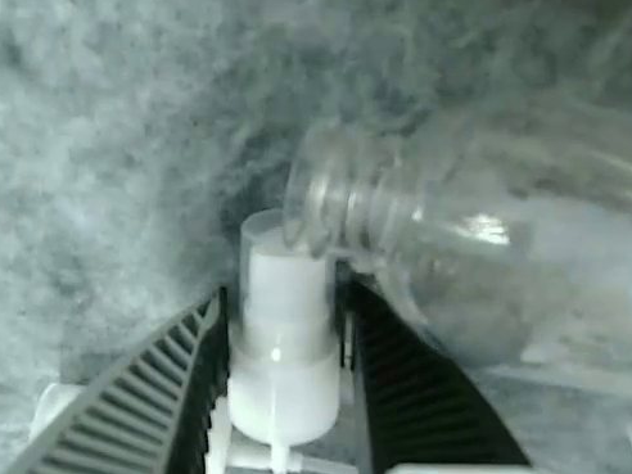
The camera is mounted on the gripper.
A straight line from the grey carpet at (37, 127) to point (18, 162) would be 0.009 metres long.
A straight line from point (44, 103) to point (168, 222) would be 0.033 metres long.
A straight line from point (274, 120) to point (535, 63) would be 0.047 metres long.
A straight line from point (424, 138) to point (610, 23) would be 0.036 metres long.
